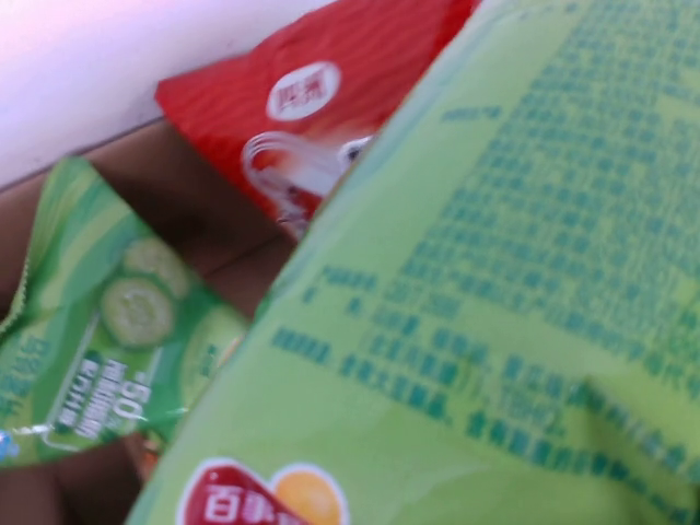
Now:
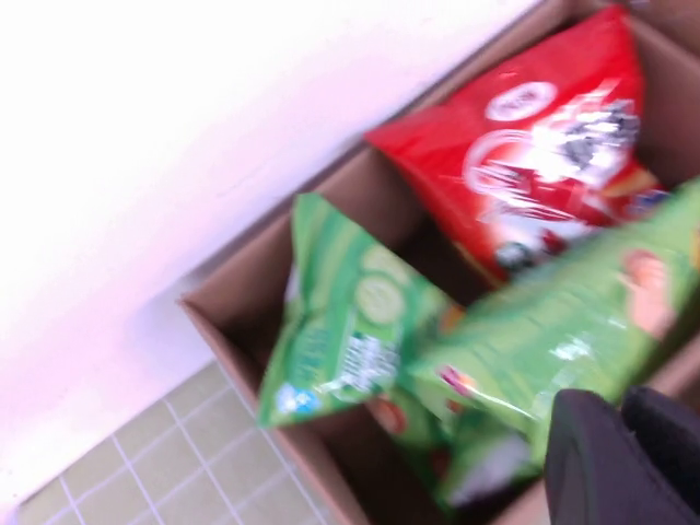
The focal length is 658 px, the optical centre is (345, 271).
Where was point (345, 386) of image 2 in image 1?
[59, 428]
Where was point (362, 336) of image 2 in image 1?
[100, 358]
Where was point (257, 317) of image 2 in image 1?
out of view
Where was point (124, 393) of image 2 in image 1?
out of view
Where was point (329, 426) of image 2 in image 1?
[72, 475]
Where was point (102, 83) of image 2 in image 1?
out of view
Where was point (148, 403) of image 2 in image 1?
out of view
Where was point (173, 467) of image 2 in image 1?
out of view
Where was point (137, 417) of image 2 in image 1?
out of view
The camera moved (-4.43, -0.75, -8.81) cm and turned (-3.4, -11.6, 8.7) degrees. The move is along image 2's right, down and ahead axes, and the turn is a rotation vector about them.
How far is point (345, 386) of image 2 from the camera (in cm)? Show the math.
Same point in image 1: (59, 428)
Lens distortion: small
Without the rotation = (59, 428) rotated by (3.4, 11.6, -8.7) degrees = (230, 408)
Shift in x = 230 − 345 = -115 px
Pixels from centre = 230 − 345 = -115 px
Depth = (focal length × move right − pixels from centre × move ahead) / shift = (658 × (-4.43) − (-115) × (-8.81)) / (-115) = (-2914.94 − 1013.15) / (-115) = -3928.09 / (-115) = 34.2 cm
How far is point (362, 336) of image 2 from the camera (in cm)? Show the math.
Same point in image 1: (100, 358)
Lens distortion: small
Without the rotation = (100, 358) rotated by (3.4, 11.6, -8.7) degrees = (256, 339)
Shift in x = 256 − 362 = -106 px
Pixels from centre = 256 − 345 = -89 px
Depth = (focal length × move right − pixels from centre × move ahead) / shift = (658 × (-4.43) − (-89) × (-8.81)) / (-106) = (-2914.94 − 784.09) / (-106) = -3699.03 / (-106) = 34.9 cm
